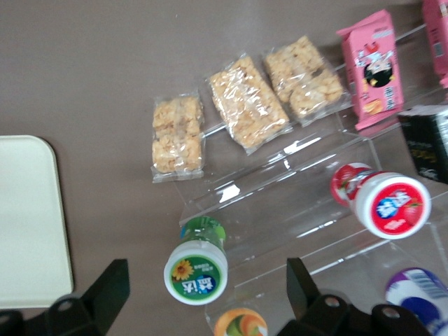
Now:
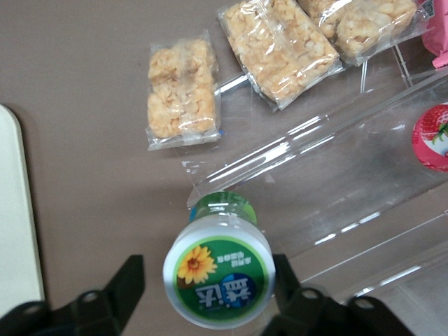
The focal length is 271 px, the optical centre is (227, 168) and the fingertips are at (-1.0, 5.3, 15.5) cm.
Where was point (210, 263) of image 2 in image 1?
[190, 269]
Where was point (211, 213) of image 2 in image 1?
[192, 238]
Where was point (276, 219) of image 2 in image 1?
[245, 230]
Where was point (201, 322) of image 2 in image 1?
[185, 300]
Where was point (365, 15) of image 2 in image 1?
[308, 92]
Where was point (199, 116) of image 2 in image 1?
[189, 160]
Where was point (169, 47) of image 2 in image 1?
[168, 102]
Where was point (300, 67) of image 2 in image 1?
[262, 126]
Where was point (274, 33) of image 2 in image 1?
[245, 98]
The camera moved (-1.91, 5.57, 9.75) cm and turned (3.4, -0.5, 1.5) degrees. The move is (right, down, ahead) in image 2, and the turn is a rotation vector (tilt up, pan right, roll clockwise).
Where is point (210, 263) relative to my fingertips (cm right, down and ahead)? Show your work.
Same point in image 1: (190, 269)
Lens distortion: small
Corrected for the turn = (190, 269) rotated by (-3.4, 0.5, -1.5) degrees = (194, 289)
Parallax in y = 289 - 263 = 26 px
Pixels from centre = 289 - 168 = 121 px
Depth = (focal length × move down - pixels from centre × move ahead) / parallax = (271 × 5.57 - 121 × 9.75) / 26 = (1509.47 - 1179.75) / 26 = 329.72 / 26 = 12.7 cm
Right of the camera = (x - centre x) × depth / focal length = (210 - 227) × 12.7 / 271 = -0.8 cm
Down from the camera = (y - centre y) × depth / focal length = (263 - 168) × 12.7 / 271 = 4.5 cm
Offset = (right, down, depth) - fingertips = (-0.8, 4.5, 12.7) - (-1.0, 5.3, 15.5) = (0.2, -0.8, -2.8) cm
If I closed now, would that point be between the fingertips? maybe
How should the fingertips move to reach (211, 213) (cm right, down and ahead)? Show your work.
Same point in image 1: (192, 238)
Lens distortion: small
Corrected for the turn = (192, 238) rotated by (-3.4, 0.5, -1.5) degrees = (196, 256)
Parallax in y = 256 - 213 = 43 px
Pixels from centre = 256 - 168 = 88 px
Depth = (focal length × move down - pixels from centre × move ahead) / parallax = (271 × 5.57 - 88 × 9.75) / 43 = (1509.47 - 858) / 43 = 651.47 / 43 = 15.2 cm
Right of the camera = (x - centre x) × depth / focal length = (211 - 227) × 15.2 / 271 = -0.9 cm
Down from the camera = (y - centre y) × depth / focal length = (213 - 168) × 15.2 / 271 = 2.5 cm
Offset = (right, down, depth) - fingertips = (-0.9, 2.5, 15.2) - (-1.0, 5.3, 15.5) = (0.1, -2.8, -0.3) cm
If I closed now, would that point be between the fingertips? no
